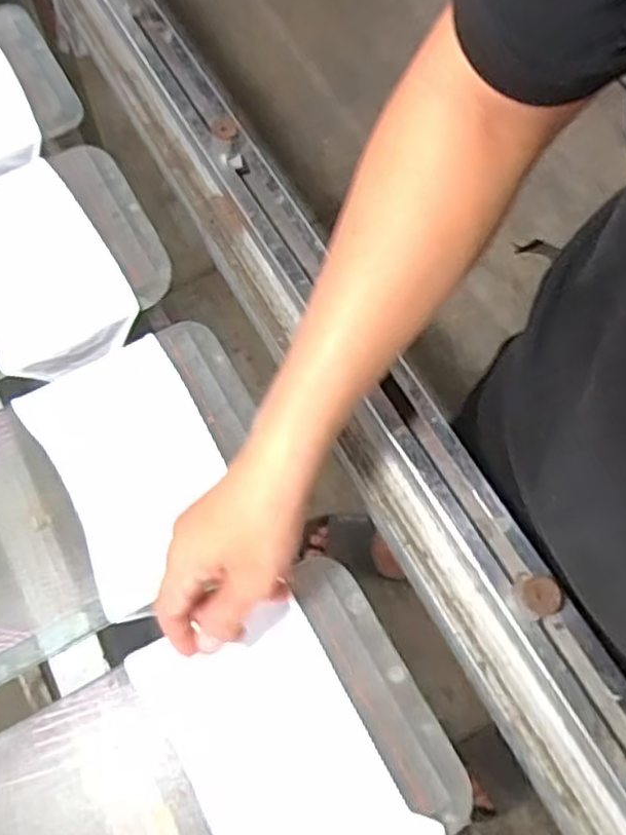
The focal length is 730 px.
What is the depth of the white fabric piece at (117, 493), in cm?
58.7
